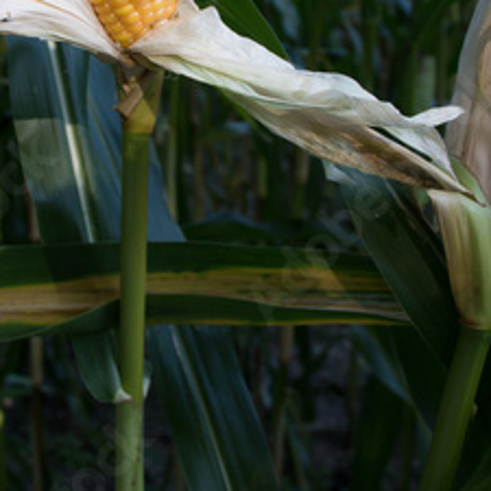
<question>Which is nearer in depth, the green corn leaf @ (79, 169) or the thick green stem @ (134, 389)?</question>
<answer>thick green stem</answer>
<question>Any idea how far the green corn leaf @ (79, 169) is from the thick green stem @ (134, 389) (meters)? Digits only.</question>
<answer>0.225</answer>
